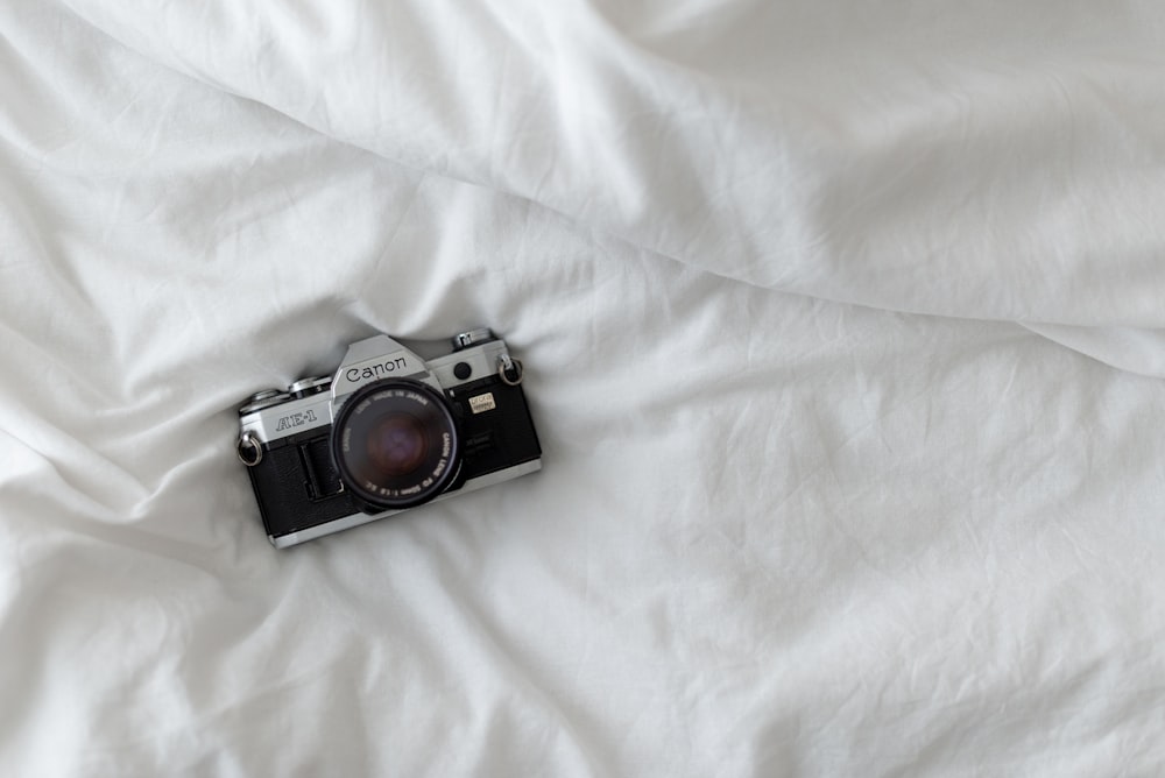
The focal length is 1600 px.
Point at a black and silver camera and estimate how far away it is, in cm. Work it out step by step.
Position in the image: (387, 435)
Endpoints: (249, 474), (522, 395)
Span in pixels = sqrt((522 - 249)**2 + (474 - 395)**2) = 284 px
Real span ~ 14.0 cm
Depth = focal length * real span / span in pixels = 1600 * 14.0 / 284 = 78.9 cm
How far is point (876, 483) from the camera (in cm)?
81.0
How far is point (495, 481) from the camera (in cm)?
80.9
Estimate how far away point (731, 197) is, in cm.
74.9
